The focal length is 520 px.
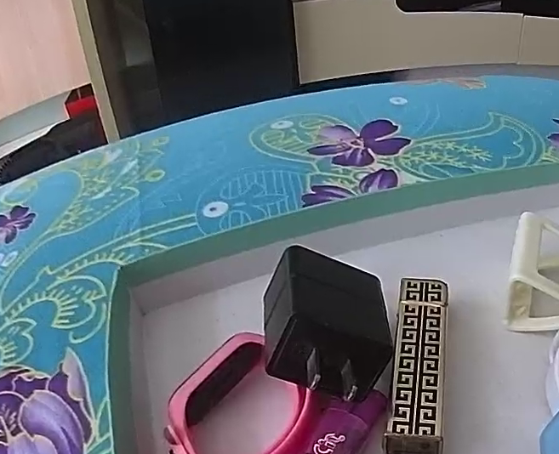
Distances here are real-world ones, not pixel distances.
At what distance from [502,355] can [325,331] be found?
0.086 metres

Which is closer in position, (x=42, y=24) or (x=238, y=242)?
(x=238, y=242)

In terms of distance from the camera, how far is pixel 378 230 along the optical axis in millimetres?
261

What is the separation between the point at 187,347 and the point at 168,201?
4.84 inches

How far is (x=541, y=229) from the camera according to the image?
21.6 cm

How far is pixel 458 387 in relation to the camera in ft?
0.611

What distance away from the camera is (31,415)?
215mm

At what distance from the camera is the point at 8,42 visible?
1.188 metres

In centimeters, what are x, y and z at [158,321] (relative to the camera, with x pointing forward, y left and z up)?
(24.3, 5.8, -4.2)

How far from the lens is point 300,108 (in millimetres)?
401

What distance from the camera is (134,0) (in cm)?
132.5

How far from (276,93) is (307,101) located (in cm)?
92.4

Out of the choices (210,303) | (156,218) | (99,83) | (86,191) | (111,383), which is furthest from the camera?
(99,83)

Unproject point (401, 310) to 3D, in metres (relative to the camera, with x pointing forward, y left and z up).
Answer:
(0.204, -0.049, -0.033)

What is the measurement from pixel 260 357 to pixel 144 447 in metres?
0.058

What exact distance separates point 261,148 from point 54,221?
145 millimetres

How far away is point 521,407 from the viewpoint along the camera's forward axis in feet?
0.571

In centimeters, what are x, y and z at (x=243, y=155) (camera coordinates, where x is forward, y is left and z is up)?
(35.3, 2.5, 4.9)

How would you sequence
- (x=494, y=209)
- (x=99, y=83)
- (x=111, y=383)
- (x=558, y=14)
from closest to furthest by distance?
1. (x=111, y=383)
2. (x=494, y=209)
3. (x=99, y=83)
4. (x=558, y=14)

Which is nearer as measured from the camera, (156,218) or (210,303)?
(210,303)

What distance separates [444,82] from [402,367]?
0.310 meters

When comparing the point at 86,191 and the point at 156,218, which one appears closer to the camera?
the point at 156,218

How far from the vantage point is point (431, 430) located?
15.7 cm
